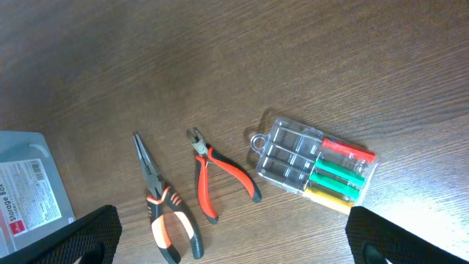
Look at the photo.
The lateral offset of the white label near (x=28, y=202) from the gripper fingertips is 23 cm left.
The distance between the lens and the pliers near (x=165, y=195) is 28 cm.
Centering the tool tip on the pliers near (x=165, y=195) calls for a sideways translation of 8 cm left.
The fingertips would draw level with the white label near (x=28, y=202) after a forward move of 13 cm.
